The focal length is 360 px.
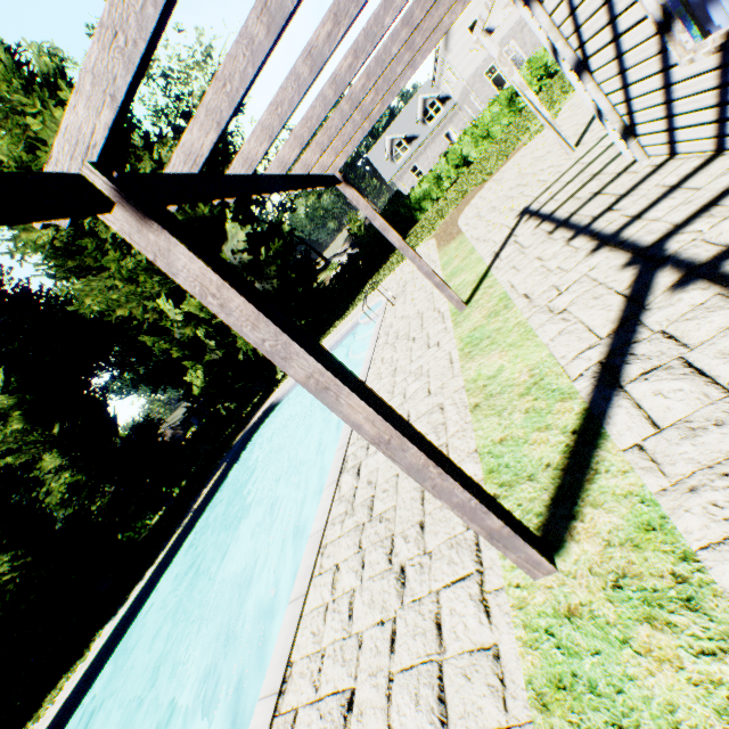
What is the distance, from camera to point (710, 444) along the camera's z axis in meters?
1.94

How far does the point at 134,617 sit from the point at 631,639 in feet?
44.7

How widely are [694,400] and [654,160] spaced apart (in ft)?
13.9

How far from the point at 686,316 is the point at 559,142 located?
712cm

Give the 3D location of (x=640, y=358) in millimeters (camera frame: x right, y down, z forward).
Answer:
(2038, -46, 2689)

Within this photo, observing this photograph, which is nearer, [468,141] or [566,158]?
[566,158]

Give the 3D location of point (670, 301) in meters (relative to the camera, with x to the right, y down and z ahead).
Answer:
(2.39, -0.49, 2.85)

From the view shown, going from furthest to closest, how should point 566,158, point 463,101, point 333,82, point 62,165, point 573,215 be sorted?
point 463,101 → point 566,158 → point 573,215 → point 333,82 → point 62,165

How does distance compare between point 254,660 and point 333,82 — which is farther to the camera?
point 254,660

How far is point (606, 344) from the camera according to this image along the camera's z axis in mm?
3062

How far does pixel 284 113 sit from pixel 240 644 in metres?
11.8

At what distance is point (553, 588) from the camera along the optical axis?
2059 millimetres

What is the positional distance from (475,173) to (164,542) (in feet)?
72.2

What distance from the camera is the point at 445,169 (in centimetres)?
2506

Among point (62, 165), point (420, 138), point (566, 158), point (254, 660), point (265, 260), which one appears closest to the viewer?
point (62, 165)

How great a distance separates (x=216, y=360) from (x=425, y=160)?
112 feet

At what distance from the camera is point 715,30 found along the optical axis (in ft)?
10.7

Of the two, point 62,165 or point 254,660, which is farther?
point 254,660

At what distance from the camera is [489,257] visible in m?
7.29

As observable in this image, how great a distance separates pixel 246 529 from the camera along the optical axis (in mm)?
14922

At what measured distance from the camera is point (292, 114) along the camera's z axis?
269 centimetres

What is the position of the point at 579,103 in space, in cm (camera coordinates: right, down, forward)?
(661, -805, 1122)

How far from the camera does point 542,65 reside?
72.3 feet
